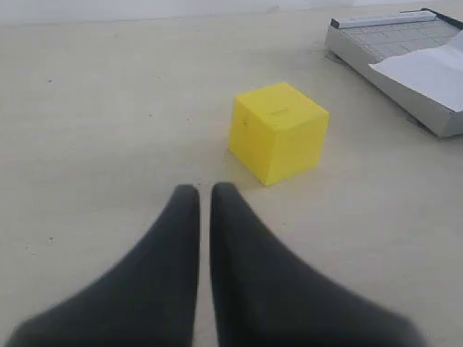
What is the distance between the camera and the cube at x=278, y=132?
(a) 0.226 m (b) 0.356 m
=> b
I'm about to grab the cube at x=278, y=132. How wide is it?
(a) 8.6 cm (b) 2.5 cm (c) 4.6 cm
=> a
